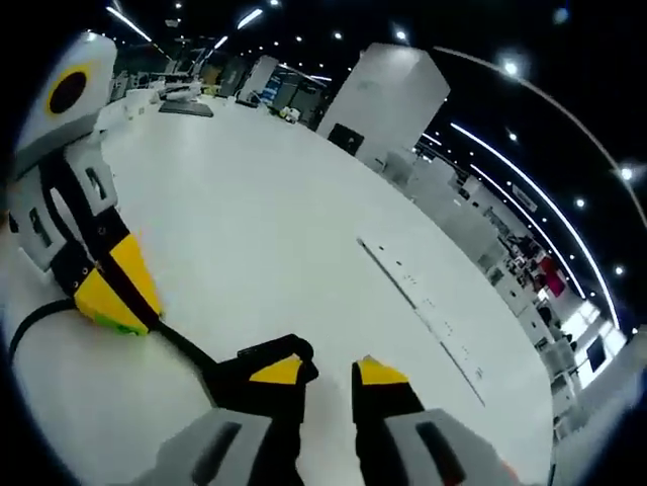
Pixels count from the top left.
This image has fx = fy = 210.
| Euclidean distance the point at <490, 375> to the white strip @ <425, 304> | 7 inches. |
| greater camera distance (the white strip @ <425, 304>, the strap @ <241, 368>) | The white strip. |
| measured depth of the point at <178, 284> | 5 inches. |
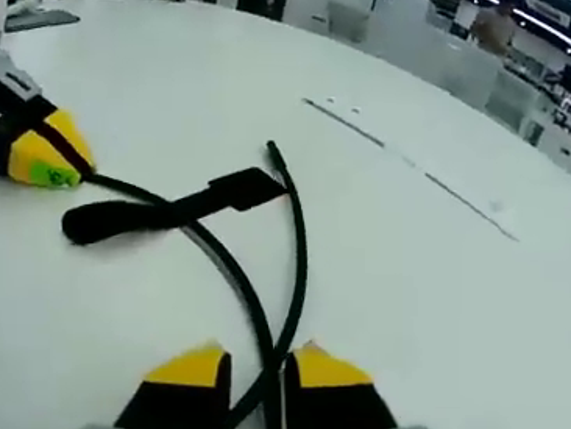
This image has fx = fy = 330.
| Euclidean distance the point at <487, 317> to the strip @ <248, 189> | 7 inches. |
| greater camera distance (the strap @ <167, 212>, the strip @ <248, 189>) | The strip. |
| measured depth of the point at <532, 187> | 16 inches. |
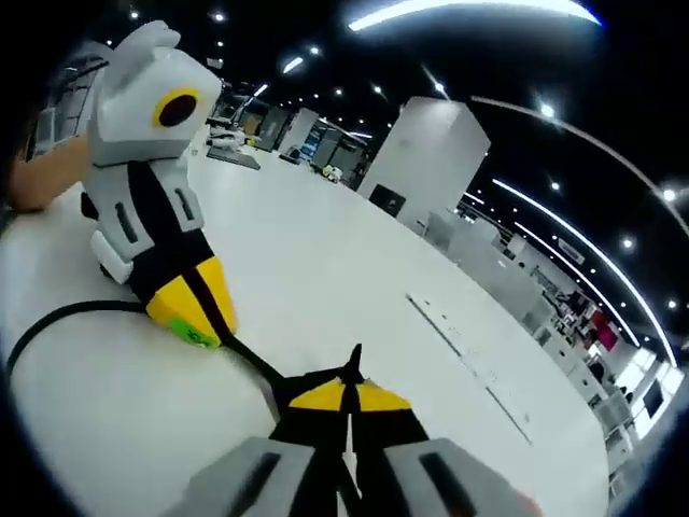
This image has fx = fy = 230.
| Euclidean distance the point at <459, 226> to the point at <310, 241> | 88 inches. |
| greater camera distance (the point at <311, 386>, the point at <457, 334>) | The point at <457, 334>. |
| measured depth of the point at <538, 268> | 190 inches. |
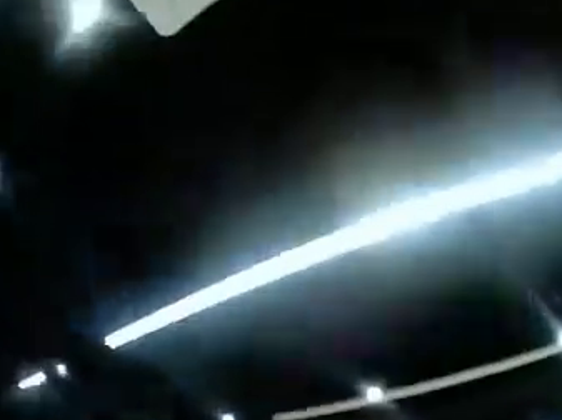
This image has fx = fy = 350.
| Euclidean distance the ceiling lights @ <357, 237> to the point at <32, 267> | 117 inches. |
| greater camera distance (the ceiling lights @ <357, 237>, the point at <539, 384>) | The point at <539, 384>. |
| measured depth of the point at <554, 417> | 100 inches. |
